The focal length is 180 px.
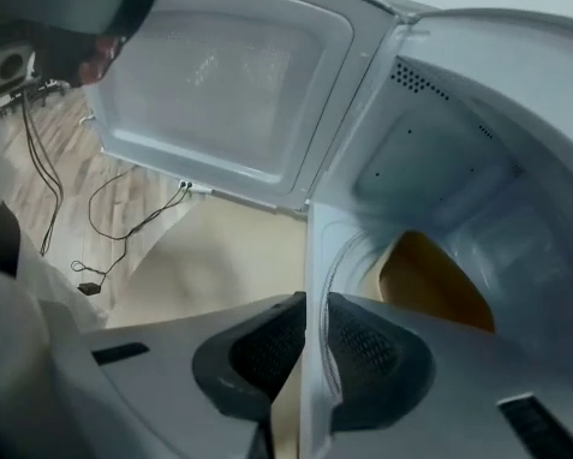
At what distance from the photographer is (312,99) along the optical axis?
12.8 cm

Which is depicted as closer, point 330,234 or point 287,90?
point 287,90

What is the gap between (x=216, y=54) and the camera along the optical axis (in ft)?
0.364

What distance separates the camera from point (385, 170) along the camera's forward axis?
0.187 m

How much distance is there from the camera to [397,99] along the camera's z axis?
105 millimetres

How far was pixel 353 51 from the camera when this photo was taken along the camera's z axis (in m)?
0.088

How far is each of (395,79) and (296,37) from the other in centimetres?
8.3

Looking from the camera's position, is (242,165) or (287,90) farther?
(242,165)

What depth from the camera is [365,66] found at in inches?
3.75

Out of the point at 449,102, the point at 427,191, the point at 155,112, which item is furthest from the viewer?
the point at 427,191

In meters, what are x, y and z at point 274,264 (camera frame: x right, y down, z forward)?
(-0.015, 0.043, 0.222)

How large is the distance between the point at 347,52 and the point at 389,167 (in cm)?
13.4

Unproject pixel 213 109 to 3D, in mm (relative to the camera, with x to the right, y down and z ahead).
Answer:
(-80, -120, 159)

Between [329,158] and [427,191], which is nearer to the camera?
[329,158]

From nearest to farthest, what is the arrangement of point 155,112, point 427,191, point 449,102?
point 449,102 < point 155,112 < point 427,191

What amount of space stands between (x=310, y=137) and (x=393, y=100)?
0.271 feet

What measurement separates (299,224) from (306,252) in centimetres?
5.5

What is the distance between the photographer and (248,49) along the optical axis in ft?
0.343

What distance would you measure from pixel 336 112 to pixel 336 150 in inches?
1.56

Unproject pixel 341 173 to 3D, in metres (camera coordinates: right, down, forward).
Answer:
(0.059, -0.059, 0.181)

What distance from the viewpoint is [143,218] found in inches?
37.36

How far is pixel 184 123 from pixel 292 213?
0.592 ft

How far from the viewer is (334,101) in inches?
4.91
